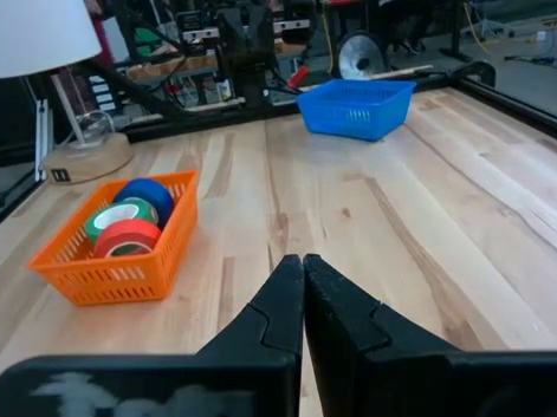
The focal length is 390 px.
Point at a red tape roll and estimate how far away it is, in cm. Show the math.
Pixel: (128, 238)
Edges: (97, 240), (160, 234)
Size in the image = sqrt((160 - 97)**2 + (240 - 234)**2) = 63 px
Physical size ~ 5.0 cm
Distance from the camera = focal length * physical size / size in the image = 390 * 5.0 / 63 = 31.0 cm
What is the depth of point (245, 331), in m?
0.07
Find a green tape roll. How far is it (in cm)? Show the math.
Pixel: (134, 208)
Edges: (84, 230), (152, 208)
Size in the image = sqrt((152 - 84)**2 + (230 - 208)**2) = 71 px
Physical size ~ 6.5 cm
Distance from the camera = focal length * physical size / size in the image = 390 * 6.5 / 71 = 35.7 cm
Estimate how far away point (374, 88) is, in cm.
60.6
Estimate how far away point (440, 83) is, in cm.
70.0
